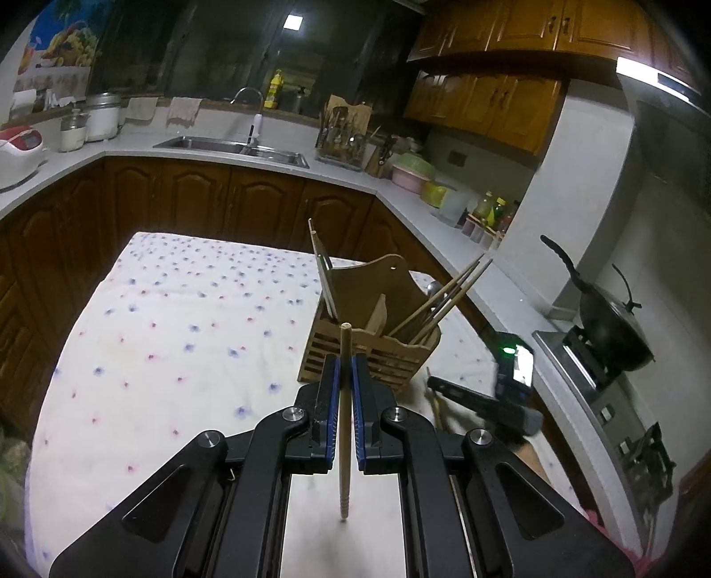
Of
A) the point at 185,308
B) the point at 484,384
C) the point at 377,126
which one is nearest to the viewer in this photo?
the point at 185,308

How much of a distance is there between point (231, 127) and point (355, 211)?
95.3 cm

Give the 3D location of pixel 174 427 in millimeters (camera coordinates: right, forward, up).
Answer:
(-183, 232, -148)

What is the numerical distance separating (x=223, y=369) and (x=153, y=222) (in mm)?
1186

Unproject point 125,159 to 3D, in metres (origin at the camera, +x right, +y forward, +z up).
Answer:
(-1.005, 0.859, 0.617)

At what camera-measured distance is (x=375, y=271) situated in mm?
324

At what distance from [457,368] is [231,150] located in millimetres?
1447

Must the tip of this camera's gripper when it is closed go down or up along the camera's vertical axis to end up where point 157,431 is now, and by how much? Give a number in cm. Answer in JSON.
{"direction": "down", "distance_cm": 11.5}

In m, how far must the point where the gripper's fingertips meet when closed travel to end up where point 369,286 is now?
0.210

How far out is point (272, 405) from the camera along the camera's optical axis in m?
0.307

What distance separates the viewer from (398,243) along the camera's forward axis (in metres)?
1.061

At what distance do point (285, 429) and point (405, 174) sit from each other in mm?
1717

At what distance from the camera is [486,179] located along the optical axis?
126.3 centimetres

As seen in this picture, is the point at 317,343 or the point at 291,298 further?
the point at 291,298

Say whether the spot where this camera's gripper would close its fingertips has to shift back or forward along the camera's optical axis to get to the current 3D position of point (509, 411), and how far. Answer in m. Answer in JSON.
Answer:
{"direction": "forward", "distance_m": 0.095}

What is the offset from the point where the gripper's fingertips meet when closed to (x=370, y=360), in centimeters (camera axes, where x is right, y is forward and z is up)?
(3.4, 19.1, -4.7)

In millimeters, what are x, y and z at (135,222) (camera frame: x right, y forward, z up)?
(-1035, 1057, 353)

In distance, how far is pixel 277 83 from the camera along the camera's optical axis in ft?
4.063

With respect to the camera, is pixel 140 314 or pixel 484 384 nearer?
pixel 140 314

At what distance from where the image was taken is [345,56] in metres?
1.344

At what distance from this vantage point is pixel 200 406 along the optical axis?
0.268 meters

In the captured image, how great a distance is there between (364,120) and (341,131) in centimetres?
18.6

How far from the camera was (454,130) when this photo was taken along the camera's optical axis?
119.9 cm

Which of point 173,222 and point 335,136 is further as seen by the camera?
point 335,136

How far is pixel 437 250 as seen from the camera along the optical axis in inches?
32.29

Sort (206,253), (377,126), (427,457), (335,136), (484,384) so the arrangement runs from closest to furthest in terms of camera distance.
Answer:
(427,457), (484,384), (206,253), (335,136), (377,126)

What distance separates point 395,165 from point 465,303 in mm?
1221
